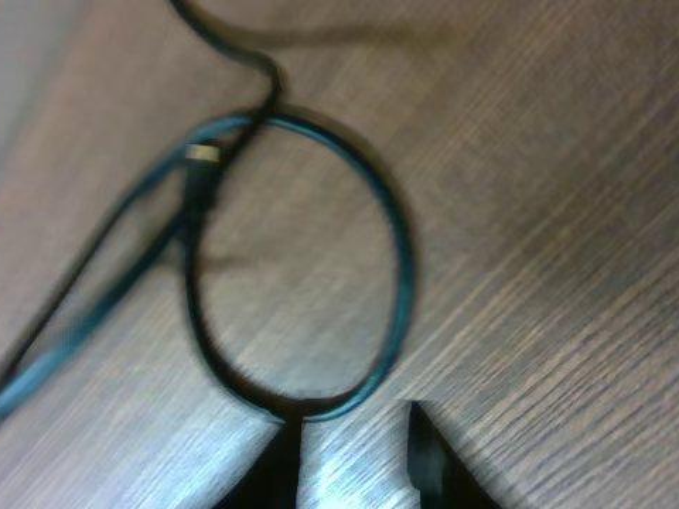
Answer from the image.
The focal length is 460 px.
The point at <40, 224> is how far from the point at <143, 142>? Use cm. 7.7 cm
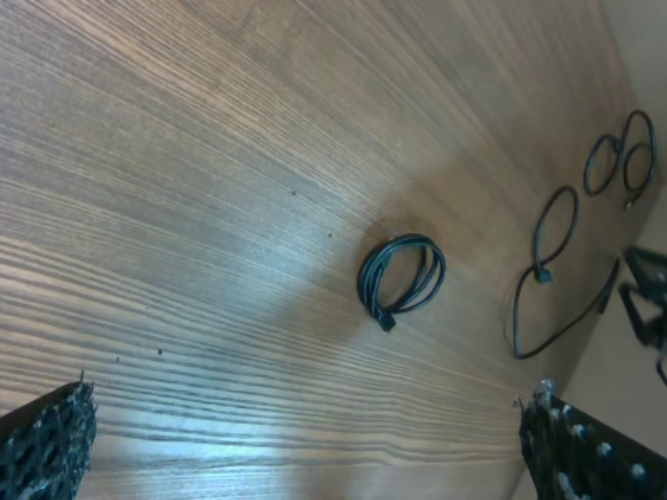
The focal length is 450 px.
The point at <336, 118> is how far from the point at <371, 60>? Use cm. 5.7 cm
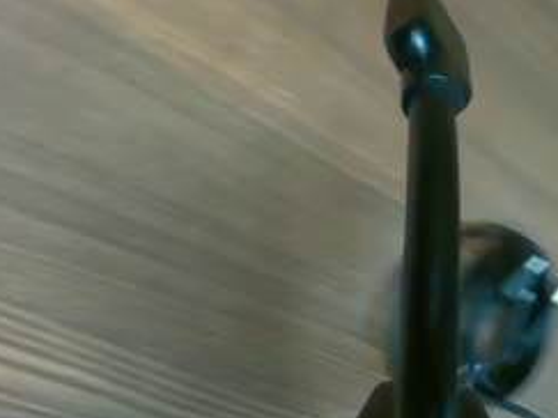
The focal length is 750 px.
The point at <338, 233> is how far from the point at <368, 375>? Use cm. 8.8 cm
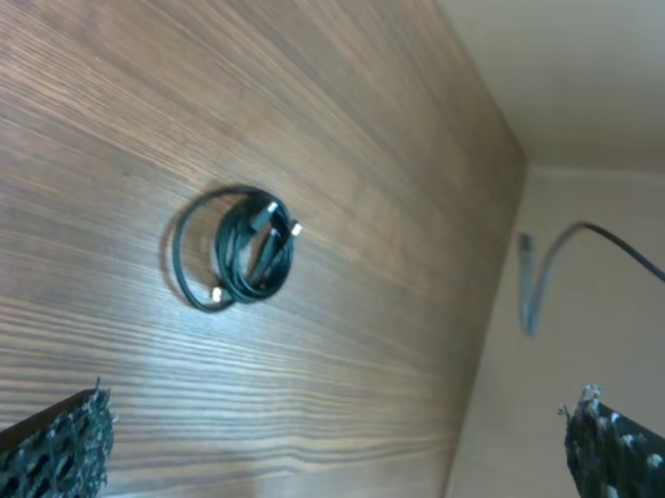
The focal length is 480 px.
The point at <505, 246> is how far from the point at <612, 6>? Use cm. 53.7 cm
